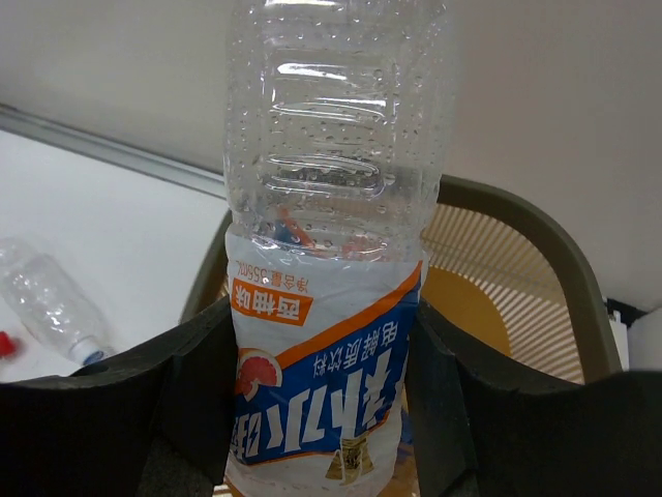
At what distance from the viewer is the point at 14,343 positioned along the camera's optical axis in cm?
50.5

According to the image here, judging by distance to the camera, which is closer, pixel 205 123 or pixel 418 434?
pixel 418 434

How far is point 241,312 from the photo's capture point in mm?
113

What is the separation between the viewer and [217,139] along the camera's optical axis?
0.622 metres

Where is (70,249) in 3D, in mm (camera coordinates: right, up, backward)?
(-391, -5, -584)

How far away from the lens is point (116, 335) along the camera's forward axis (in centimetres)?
52.0

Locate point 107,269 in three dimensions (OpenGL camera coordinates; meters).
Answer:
(-0.330, -0.034, -0.570)

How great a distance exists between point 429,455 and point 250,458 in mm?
56

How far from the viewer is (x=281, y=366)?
112 mm

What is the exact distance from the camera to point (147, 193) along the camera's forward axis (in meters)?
0.648

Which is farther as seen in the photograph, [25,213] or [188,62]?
[25,213]

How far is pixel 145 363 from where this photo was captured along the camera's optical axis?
78mm

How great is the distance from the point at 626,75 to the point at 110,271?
64.6 cm

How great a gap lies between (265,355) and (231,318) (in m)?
0.015

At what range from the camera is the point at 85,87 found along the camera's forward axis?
62.7 cm

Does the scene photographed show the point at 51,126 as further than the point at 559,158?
Yes

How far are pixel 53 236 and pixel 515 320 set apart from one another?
2.064 feet

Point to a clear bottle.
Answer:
(331, 156)
